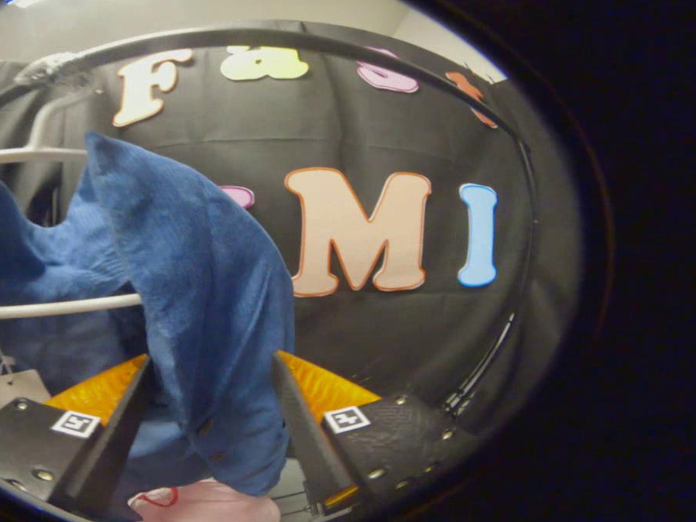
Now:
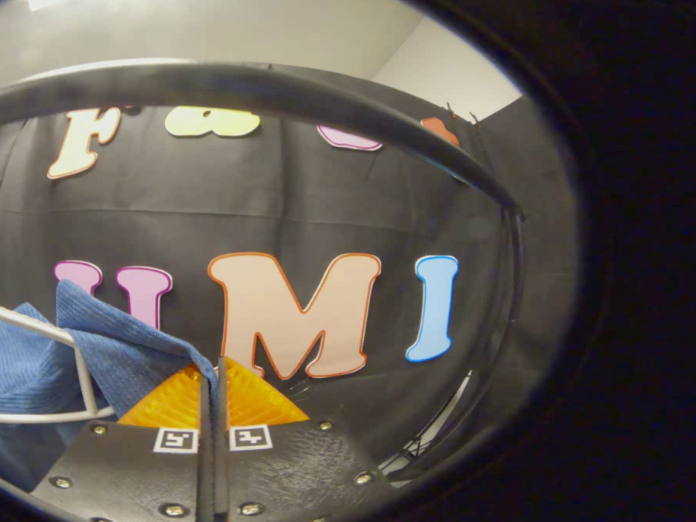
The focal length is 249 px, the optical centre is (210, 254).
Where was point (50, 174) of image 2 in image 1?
[116, 123]
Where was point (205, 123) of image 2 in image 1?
[259, 69]
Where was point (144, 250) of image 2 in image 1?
[222, 173]
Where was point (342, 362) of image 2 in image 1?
[404, 276]
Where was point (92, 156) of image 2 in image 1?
[158, 102]
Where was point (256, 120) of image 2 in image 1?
[305, 66]
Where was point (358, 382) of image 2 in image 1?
[419, 301]
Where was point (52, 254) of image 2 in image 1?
hidden
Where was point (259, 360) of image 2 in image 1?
[334, 268]
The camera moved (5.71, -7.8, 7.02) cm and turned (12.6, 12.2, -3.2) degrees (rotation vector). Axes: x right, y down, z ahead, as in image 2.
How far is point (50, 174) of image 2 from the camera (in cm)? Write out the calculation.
Same point in image 1: (116, 123)
Lens distortion: too large to triangulate
Depth ≈ 58.1 cm
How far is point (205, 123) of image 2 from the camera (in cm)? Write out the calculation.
Same point in image 1: (259, 69)
Lens distortion: too large to triangulate
Depth ≈ 53.8 cm
